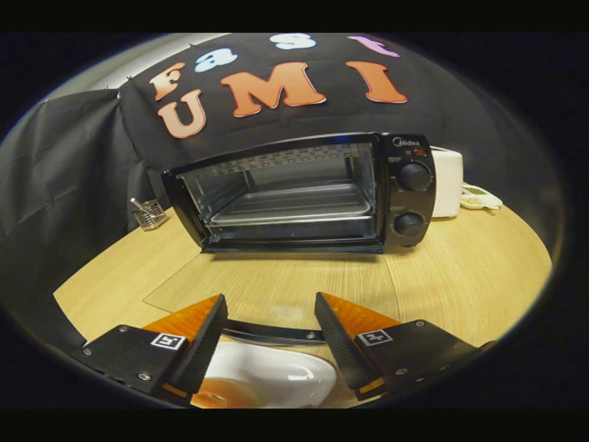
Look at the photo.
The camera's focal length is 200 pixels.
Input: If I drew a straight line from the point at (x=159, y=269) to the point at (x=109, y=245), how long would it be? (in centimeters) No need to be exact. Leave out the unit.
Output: 102
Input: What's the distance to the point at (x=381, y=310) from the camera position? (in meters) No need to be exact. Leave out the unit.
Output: 0.18
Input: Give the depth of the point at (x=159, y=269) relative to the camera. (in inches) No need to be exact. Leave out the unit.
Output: 13
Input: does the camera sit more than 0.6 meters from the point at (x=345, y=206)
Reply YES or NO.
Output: NO
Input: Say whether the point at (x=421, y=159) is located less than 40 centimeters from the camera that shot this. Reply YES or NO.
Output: YES
